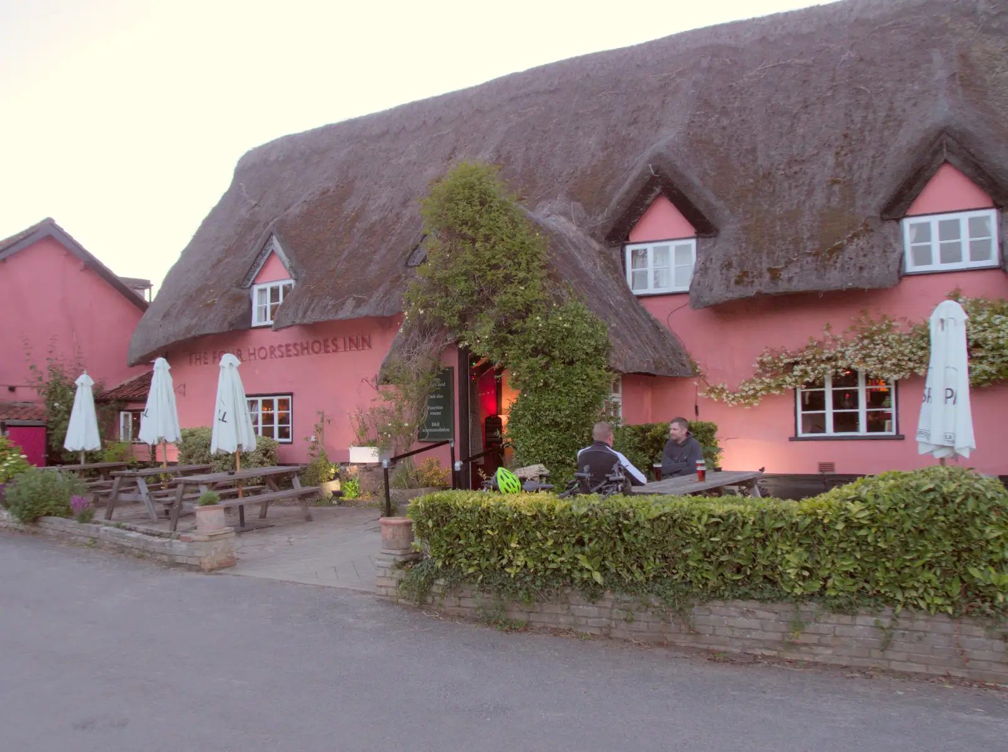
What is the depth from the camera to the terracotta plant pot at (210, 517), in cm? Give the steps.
Edge pixels: (195, 518), (225, 518)
Actual size across the view ≈ 32.3 cm
Apparent size = 225 - 195 = 30 px
Focal length ≈ 800 px
Depth = focal length · actual size / apparent size = 800 · 32.3 / 30 = 861.3 cm
